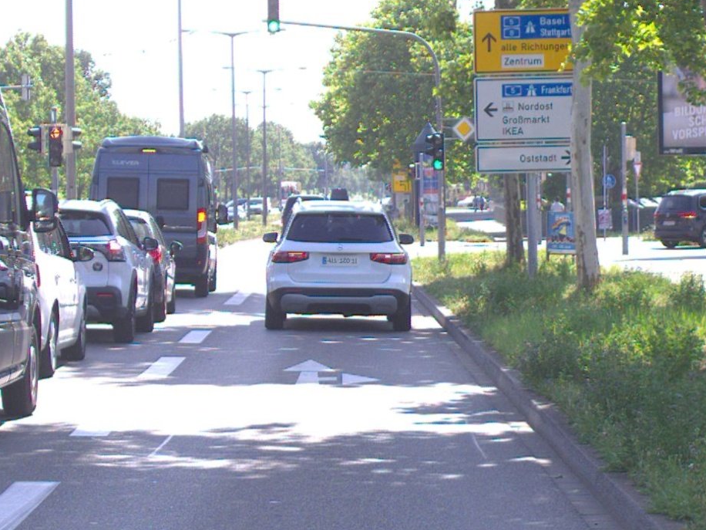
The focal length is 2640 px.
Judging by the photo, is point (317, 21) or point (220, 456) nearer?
point (220, 456)

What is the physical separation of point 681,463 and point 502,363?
12.9m

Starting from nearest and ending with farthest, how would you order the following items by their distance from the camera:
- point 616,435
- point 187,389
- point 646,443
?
point 646,443
point 616,435
point 187,389

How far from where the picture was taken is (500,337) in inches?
1095

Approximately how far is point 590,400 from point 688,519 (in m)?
6.22

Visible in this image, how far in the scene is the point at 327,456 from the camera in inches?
641

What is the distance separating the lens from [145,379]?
74.9 feet

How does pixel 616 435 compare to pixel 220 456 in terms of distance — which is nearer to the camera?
pixel 616 435

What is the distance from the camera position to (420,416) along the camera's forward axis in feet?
63.0

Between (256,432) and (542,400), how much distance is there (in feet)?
9.07

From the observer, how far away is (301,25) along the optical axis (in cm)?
5579

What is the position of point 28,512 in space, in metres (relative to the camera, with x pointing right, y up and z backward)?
(-1.61, -1.22, -13.16)

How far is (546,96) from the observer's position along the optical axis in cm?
4744

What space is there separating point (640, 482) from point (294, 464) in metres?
2.82

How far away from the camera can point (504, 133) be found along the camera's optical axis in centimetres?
4755

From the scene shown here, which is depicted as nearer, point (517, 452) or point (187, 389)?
point (517, 452)

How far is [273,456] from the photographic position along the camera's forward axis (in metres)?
16.2

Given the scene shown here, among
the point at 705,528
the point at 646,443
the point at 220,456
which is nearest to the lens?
the point at 705,528

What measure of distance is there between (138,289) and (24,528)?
16353 millimetres

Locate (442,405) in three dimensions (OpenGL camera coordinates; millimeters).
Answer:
(702, -1084, -20574)

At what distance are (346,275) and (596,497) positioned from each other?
18.1m

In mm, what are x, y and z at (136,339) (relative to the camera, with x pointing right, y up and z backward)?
(-2385, -817, -29141)

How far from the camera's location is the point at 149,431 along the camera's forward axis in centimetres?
1783
